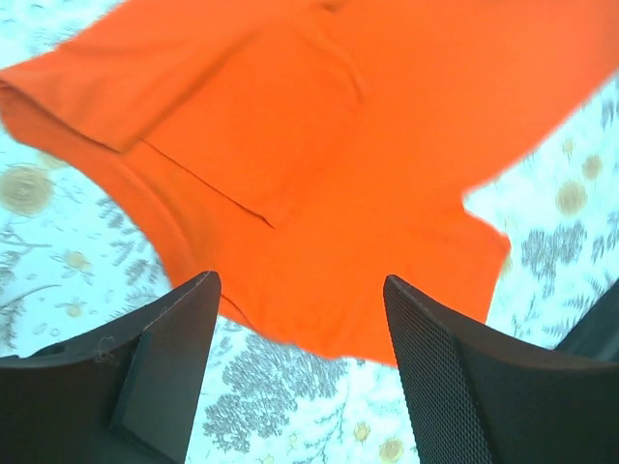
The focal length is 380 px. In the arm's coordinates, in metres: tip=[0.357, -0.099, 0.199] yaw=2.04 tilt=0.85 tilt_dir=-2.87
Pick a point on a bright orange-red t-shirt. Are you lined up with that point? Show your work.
Bright orange-red t-shirt: pixel (293, 147)
Spot straight below the gripper: (255, 245)
Error right in the picture ≈ 0.032 m
Error up in the picture ≈ 0.085 m
Picture right, in the arm's axes = (cos(yaw), sin(yaw)) = (cos(2.04), sin(2.04)) = (-0.452, 0.892)
Picture up, in the arm's axes = (-sin(yaw), cos(yaw)) = (-0.892, -0.452)
Move = error right · picture right + error up · picture up = 0.032 · (-0.452, 0.892) + 0.085 · (-0.892, -0.452) = (-0.090, -0.010) m
Goal = tip + move = (0.357, -0.099) + (-0.090, -0.010) = (0.267, -0.109) m
Distance to move = √((-0.090)² + (-0.010)²) = 0.091 m
Lined up (within 0.02 m)? 0.091 ≥ 0.02, so no
